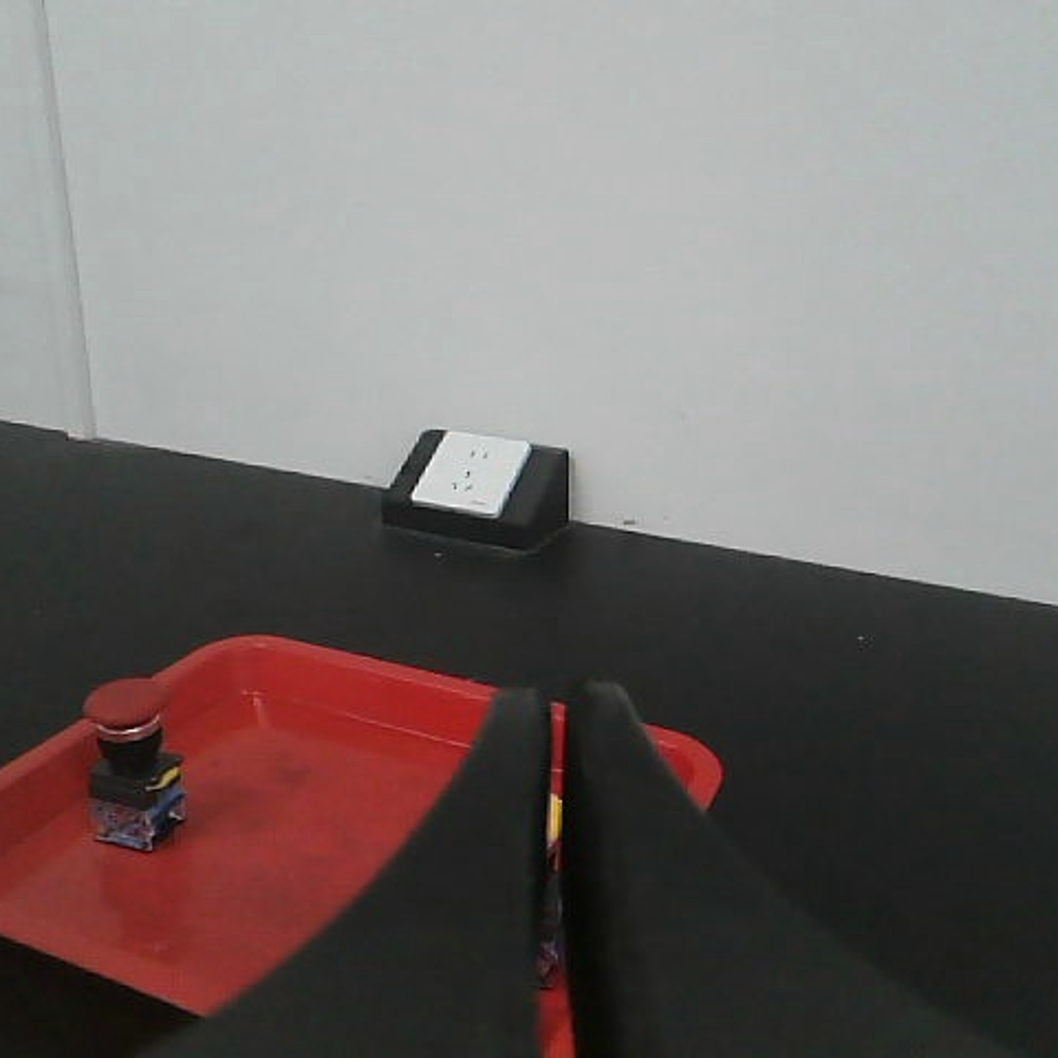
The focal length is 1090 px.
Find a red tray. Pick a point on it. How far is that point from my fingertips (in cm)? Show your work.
Where the fingertips would meet: at (554, 766), depth ≈ 12.0 cm
Red tray: at (320, 750), depth ≈ 62.3 cm
Ahead = object depth − fingertip depth = 62.3 − 12.0 = 50.3 cm
Right of the fingertips ≈ -13.3 cm
Down from the fingertips ≈ 11.6 cm
Distance = √(ahead² + right² + down²) = √(50.3² + (-13.3)² + 11.6²) = 53.3 cm
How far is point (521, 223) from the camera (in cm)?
93.6
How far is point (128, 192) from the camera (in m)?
1.10
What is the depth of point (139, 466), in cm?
111.9
